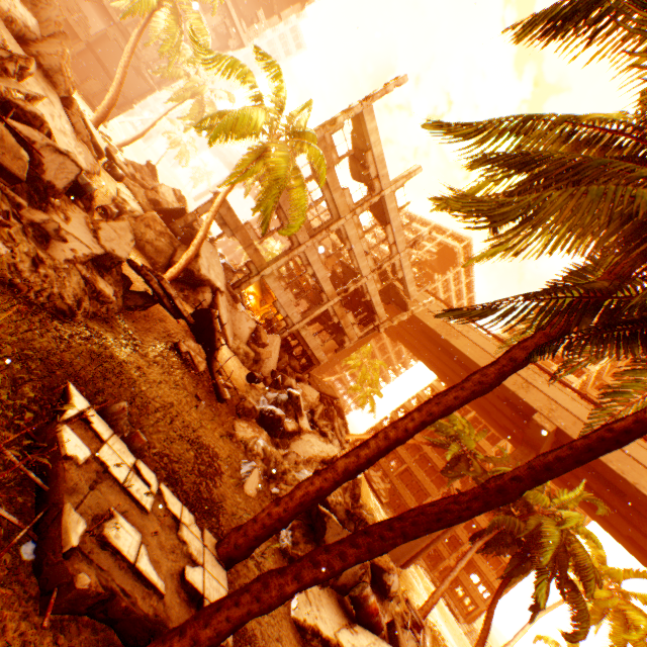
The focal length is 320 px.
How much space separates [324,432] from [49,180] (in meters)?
12.2

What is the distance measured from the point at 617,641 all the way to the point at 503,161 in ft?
113

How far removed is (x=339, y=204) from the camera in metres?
19.4

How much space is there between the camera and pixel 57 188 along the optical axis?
7.40 metres

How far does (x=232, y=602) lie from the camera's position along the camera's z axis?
2.83 m

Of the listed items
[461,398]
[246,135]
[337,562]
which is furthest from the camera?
[246,135]

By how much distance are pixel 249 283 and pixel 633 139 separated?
1702cm

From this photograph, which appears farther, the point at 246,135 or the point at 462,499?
the point at 246,135

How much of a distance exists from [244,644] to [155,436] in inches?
151

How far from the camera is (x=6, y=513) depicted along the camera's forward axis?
2.96 m

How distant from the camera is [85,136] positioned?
12.6 meters

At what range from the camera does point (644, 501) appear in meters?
21.6

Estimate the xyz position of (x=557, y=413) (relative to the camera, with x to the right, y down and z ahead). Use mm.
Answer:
(18674, 7219, 25812)

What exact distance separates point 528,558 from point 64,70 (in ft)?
99.0

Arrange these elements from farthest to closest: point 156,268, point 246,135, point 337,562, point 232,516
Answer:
point 156,268 → point 246,135 → point 232,516 → point 337,562

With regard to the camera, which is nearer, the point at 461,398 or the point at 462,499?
the point at 462,499

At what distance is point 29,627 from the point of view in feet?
9.20

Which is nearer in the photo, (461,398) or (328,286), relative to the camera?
(461,398)

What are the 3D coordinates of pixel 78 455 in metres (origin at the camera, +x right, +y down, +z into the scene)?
(-2.98, 1.60, 3.93)

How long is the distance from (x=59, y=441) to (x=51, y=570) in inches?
60.5

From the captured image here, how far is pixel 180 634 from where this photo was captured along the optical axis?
2756 millimetres

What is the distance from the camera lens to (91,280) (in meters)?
7.62

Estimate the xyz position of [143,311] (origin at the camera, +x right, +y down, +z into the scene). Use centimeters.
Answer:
(-557, -36, 998)
